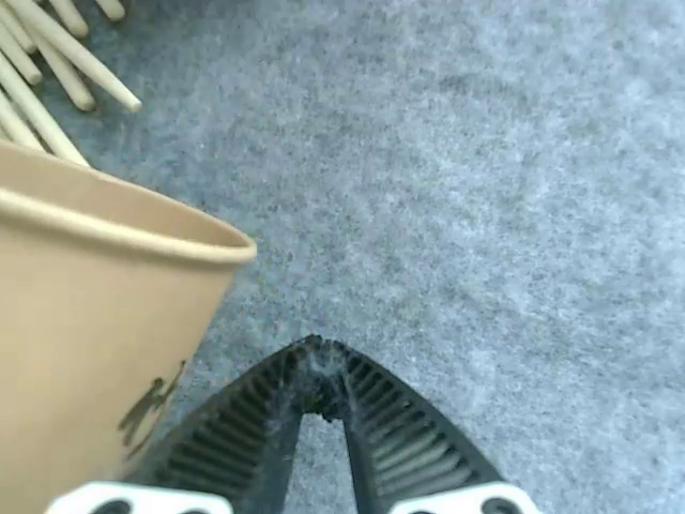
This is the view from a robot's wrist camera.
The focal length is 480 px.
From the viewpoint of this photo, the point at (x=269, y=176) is 144 millimeters away.
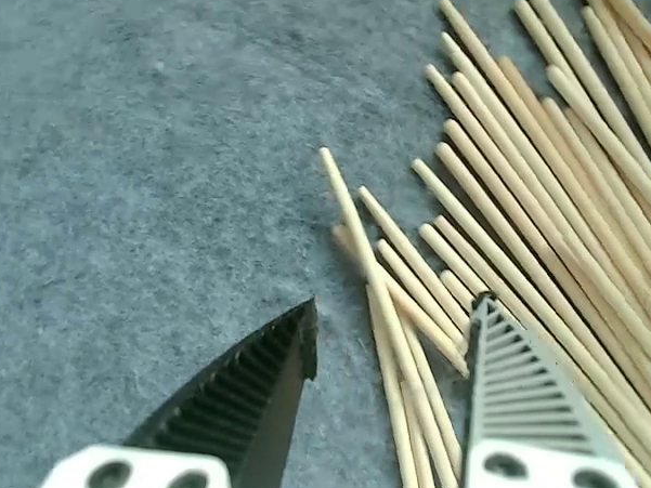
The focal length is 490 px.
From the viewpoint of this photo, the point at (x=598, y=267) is 182 millimeters away.
